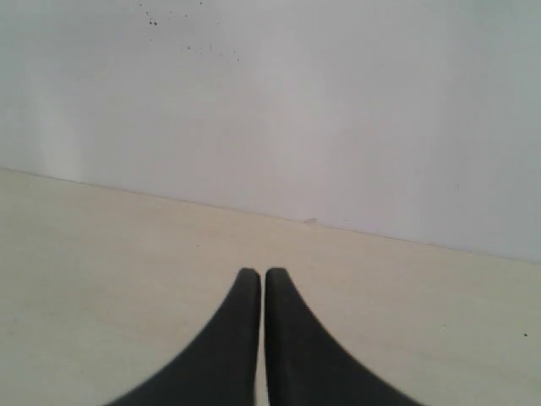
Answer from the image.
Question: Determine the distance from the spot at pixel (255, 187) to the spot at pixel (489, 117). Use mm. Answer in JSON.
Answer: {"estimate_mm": 363}

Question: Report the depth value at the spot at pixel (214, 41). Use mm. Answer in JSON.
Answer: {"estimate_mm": 626}

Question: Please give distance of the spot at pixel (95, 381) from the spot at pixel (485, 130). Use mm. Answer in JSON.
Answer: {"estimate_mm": 521}

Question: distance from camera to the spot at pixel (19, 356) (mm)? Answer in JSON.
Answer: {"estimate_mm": 420}

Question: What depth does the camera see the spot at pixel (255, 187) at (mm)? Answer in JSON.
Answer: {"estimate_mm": 712}

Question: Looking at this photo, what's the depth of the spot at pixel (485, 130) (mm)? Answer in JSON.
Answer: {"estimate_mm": 531}

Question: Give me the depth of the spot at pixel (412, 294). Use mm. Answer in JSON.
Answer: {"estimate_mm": 515}

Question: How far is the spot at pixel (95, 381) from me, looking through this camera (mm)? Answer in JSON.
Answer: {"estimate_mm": 389}

